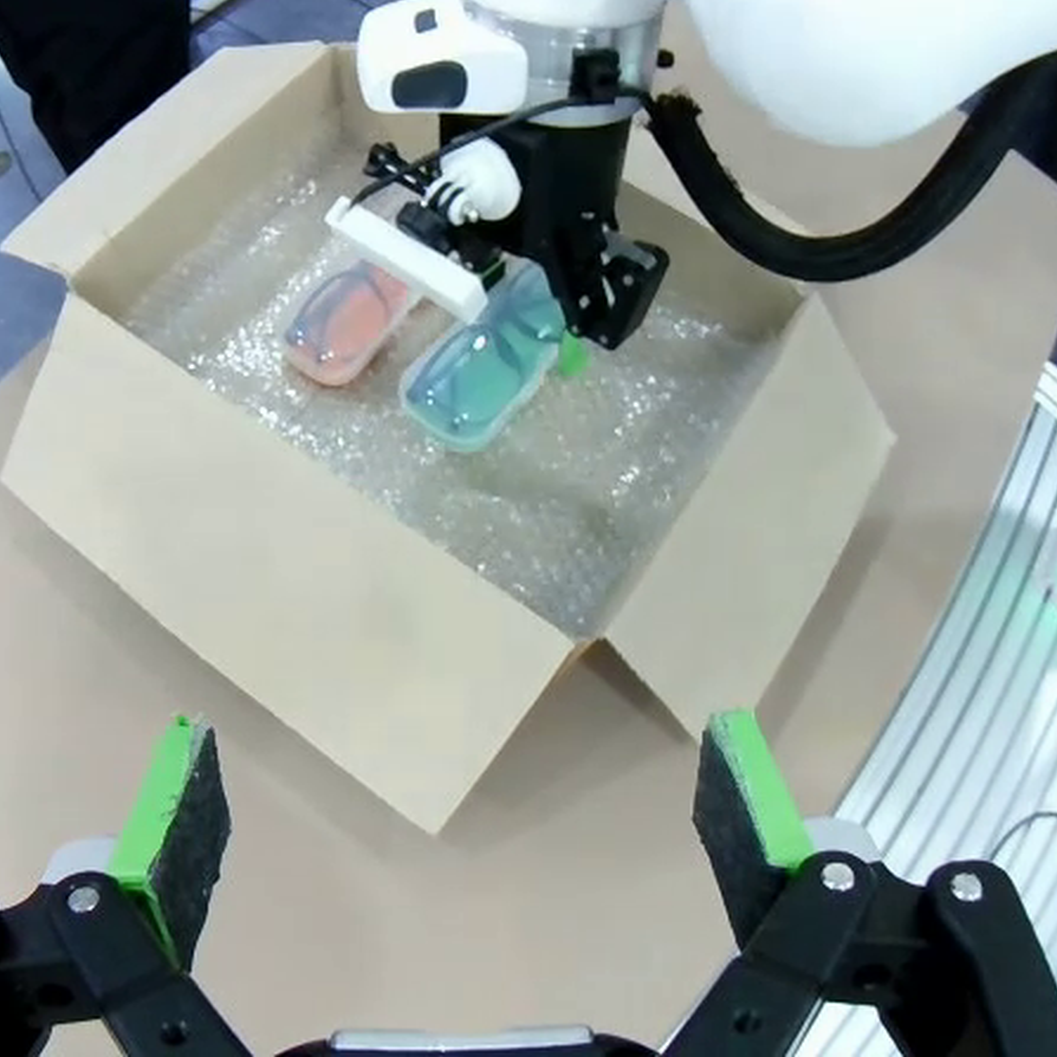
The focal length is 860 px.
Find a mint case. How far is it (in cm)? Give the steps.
Position in the image: (474, 374)
Edges: (459, 327), (533, 394)
Apparent size = √((533 − 459)² + (394 − 327)²) = 100 px
Actual size ≈ 5.6 cm
Depth = focal length × actual size ÷ apparent size = 860 × 5.6 ÷ 100 = 48.2 cm
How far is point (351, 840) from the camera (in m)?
0.452
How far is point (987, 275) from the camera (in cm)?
59.1
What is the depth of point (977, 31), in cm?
16.9
